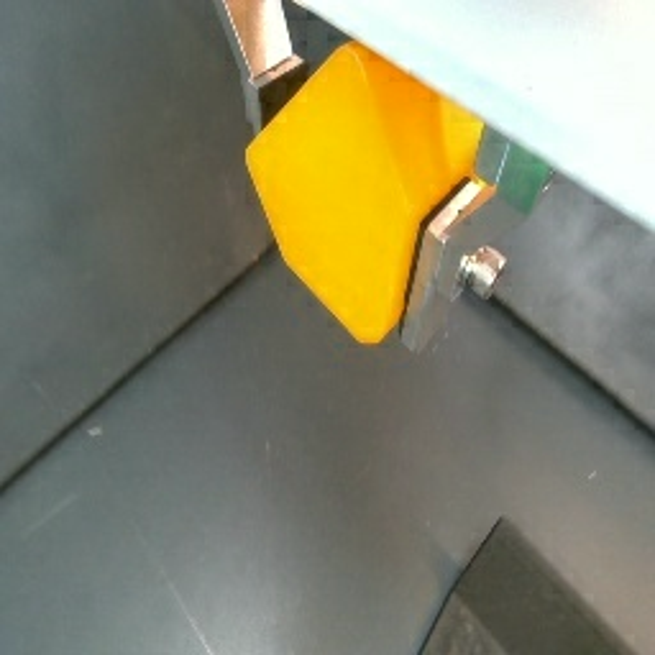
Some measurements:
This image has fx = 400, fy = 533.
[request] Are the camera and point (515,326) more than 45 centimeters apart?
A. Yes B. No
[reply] B
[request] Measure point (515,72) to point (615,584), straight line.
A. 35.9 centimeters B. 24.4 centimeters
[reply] B
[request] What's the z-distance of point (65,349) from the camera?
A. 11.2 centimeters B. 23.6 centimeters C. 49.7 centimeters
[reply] B
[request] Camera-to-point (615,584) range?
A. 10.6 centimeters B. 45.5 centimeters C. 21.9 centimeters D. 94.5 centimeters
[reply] C
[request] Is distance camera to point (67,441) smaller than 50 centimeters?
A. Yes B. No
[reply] A
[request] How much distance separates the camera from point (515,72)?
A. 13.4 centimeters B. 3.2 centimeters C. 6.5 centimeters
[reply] C
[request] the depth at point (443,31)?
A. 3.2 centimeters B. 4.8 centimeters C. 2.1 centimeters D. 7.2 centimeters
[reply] D
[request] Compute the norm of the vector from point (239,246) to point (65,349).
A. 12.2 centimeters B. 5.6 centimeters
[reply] A
